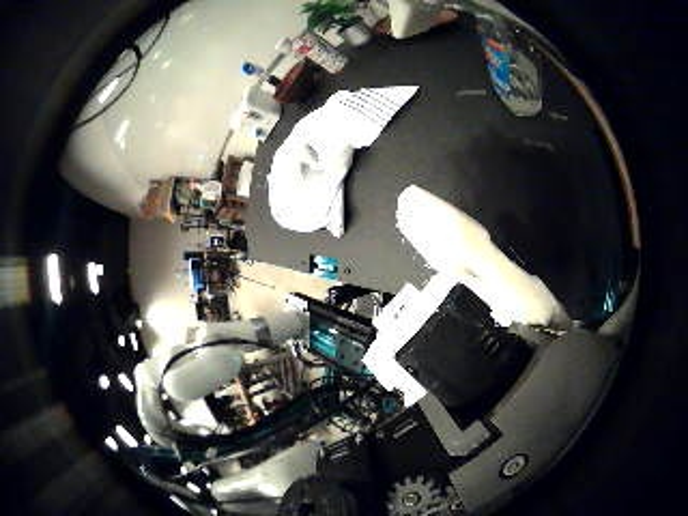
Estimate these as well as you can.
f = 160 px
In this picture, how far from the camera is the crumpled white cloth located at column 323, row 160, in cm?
Roughly 26.0cm
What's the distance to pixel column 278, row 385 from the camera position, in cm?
Roughly 239.2cm
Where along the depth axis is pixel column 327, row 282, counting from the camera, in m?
Roughly 1.506m
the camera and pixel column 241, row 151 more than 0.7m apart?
Yes
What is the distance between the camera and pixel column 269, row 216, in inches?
Roughly 21.1in
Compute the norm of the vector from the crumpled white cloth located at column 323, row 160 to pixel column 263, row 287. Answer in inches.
Roughly 108.1in
